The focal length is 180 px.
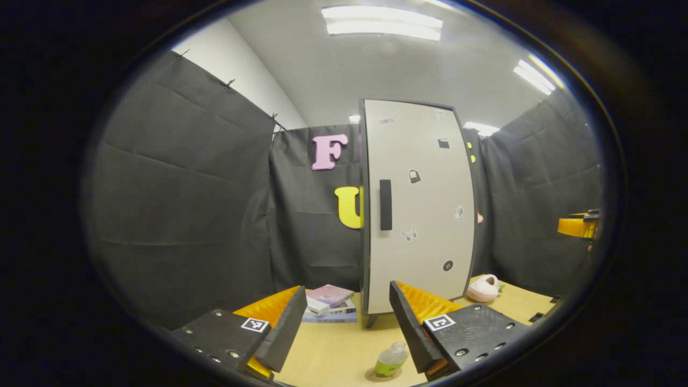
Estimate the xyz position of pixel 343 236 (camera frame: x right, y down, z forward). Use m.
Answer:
(-0.001, 0.315, 1.126)

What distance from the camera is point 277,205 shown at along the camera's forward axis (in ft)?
4.043

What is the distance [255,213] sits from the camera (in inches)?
42.51

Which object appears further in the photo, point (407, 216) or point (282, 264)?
point (282, 264)

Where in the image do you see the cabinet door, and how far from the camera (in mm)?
(419, 204), 474 mm

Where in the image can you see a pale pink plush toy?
[484, 288]

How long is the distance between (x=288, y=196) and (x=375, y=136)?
897mm

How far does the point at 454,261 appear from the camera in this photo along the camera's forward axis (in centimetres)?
42.8

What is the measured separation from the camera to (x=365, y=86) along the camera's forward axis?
2322 mm

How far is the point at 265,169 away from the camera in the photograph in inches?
49.88

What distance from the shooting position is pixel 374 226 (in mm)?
474

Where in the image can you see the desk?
(333, 349)

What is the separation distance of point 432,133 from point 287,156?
1.183 meters

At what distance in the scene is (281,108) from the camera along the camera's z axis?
2332 mm

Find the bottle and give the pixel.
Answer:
[391, 359]

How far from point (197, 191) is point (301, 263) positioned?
85.6cm

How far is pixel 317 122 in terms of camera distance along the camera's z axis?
3473 mm

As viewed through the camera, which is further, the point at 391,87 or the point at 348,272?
the point at 391,87

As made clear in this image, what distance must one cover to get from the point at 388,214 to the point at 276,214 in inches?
38.76

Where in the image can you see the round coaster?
[376,375]

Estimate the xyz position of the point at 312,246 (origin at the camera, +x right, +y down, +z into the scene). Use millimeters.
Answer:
(-212, 406, 1121)

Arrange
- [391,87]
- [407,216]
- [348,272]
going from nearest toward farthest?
[407,216] < [348,272] < [391,87]
